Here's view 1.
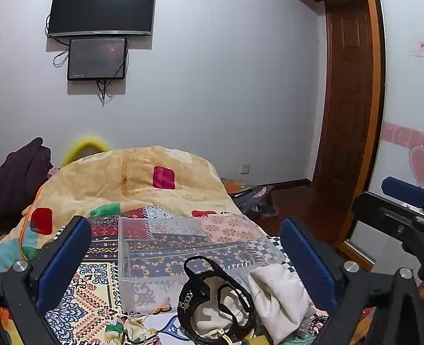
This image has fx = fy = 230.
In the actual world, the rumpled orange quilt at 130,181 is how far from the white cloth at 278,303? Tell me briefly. Around 657 millimeters.
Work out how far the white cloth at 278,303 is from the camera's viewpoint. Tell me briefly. About 254 millimeters from the camera.
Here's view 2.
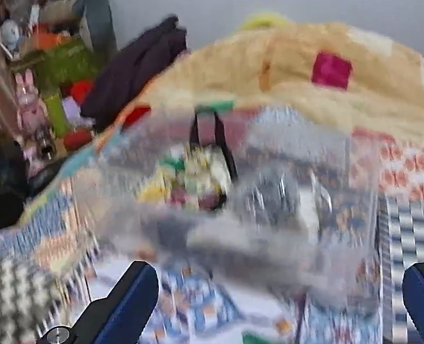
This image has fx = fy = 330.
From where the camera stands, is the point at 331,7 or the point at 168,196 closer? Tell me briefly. It looks like the point at 168,196 is nearer.
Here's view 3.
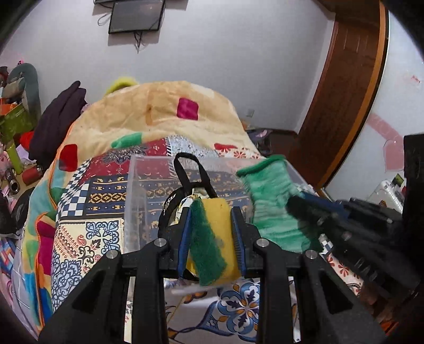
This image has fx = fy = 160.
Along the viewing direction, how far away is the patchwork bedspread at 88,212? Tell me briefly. Maybe 184 millimeters.
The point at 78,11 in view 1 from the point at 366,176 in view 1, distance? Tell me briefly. Looks like 2065 millimeters.
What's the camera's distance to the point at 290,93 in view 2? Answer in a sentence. The camera is 658 millimeters from the point at 290,93 in view 2.
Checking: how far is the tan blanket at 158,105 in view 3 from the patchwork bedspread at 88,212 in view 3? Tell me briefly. roughly 459 millimeters
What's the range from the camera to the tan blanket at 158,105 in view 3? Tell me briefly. The depth is 534 millimeters.
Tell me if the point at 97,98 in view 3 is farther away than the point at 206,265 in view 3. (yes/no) yes
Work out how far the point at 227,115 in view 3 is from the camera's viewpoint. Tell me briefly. I'd estimate 678 millimeters.
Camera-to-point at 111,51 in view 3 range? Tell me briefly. 829 millimeters.
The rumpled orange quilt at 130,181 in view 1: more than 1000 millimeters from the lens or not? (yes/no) no
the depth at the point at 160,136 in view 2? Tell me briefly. 407 millimeters from the camera.
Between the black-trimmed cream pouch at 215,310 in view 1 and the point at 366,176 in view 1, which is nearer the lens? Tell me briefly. The black-trimmed cream pouch at 215,310 in view 1 is nearer.
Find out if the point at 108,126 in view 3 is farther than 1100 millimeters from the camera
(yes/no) no
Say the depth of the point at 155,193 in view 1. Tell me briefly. Approximately 745 millimeters.
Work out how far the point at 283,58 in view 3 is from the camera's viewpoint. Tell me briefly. Depth: 1307 millimeters.
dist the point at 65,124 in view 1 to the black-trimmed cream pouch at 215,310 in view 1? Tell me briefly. 1547 millimeters
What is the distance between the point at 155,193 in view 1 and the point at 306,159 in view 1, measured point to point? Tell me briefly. About 2009 millimeters.
